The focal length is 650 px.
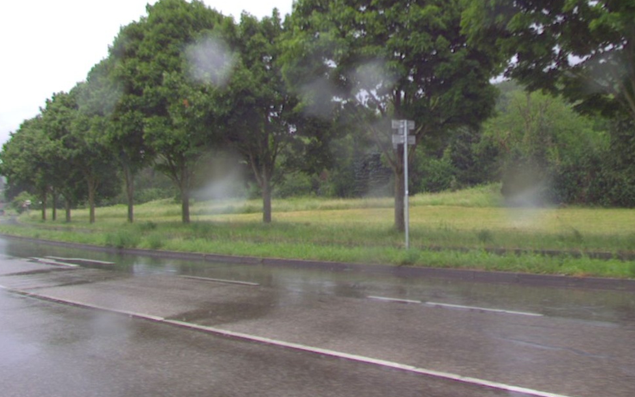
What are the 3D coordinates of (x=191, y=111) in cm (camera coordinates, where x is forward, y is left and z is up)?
(2838, 532, 361)

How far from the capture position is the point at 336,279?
15.8m

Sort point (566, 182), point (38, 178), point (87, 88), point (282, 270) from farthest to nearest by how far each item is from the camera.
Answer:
point (38, 178) > point (566, 182) > point (87, 88) > point (282, 270)

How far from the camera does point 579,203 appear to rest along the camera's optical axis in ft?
158

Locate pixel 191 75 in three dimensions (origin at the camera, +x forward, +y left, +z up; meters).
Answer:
(28.92, 5.44, 5.23)

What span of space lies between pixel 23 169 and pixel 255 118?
1903 inches

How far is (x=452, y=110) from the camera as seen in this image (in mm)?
19590

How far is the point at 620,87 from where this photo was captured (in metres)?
16.0

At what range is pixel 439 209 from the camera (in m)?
55.6

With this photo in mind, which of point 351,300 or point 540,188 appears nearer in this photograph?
point 351,300

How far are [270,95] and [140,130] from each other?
11172mm

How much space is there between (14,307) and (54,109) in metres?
46.8

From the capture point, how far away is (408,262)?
14.2 m

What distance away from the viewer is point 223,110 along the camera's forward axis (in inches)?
1088

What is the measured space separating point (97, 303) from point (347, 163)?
20.0 m

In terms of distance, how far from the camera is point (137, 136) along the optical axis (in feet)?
118

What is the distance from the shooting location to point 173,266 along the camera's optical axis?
22.6 metres

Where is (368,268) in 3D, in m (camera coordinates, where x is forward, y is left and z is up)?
(15.04, -1.20, -1.58)

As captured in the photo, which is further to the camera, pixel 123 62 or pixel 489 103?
pixel 123 62

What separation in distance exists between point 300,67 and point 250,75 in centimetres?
497

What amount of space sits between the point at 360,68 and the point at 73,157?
1448 inches

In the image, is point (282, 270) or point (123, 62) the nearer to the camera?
point (282, 270)

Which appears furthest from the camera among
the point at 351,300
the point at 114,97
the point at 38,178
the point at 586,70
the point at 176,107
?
the point at 38,178
